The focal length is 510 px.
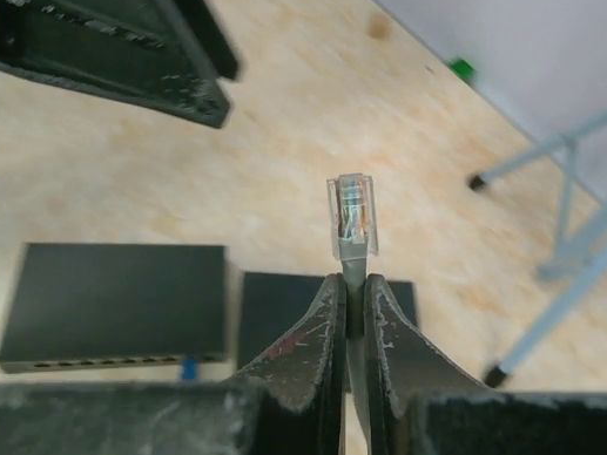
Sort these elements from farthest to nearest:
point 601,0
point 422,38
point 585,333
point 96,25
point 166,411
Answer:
point 422,38, point 601,0, point 585,333, point 96,25, point 166,411

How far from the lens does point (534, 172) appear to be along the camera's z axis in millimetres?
622

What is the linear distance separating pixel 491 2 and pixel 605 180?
0.931ft

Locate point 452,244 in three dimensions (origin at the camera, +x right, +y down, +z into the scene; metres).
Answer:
(0.163, 0.019, 0.538)

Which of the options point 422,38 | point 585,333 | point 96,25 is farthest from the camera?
point 422,38

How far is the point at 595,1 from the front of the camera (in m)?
0.543

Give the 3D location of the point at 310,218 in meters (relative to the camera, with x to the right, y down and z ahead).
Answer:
(0.009, -0.009, 0.529)

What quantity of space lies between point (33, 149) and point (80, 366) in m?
0.234

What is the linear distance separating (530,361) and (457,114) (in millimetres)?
342

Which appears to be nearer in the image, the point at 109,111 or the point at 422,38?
the point at 109,111

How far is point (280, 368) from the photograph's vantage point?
81 mm

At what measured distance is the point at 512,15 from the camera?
2.077 feet

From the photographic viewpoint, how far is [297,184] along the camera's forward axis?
0.550 m

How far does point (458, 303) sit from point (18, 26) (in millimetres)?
430

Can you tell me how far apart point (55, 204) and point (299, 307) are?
24.4cm

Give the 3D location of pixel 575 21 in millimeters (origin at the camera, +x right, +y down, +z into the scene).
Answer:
(332, -252, 572)

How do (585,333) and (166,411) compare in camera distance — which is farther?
(585,333)

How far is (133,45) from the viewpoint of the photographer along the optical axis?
18.5 centimetres

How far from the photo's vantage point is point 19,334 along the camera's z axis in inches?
15.79

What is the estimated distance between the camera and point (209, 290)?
442 mm

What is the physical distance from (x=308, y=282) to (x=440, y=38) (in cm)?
48.1

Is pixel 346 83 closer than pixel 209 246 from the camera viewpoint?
No

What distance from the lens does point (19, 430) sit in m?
0.035
